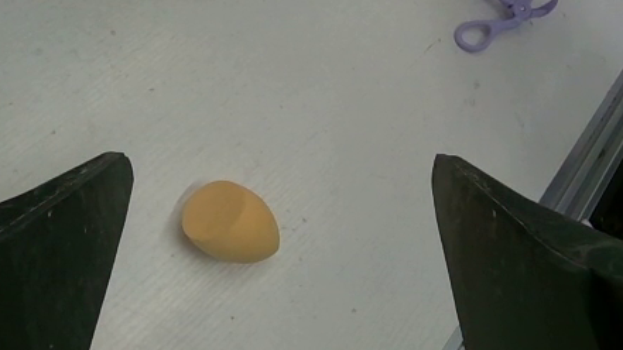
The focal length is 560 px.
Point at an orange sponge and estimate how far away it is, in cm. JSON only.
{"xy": [230, 222], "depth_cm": 28.3}
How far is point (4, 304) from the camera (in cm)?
8.9
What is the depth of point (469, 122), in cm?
43.0
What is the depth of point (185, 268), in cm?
30.3
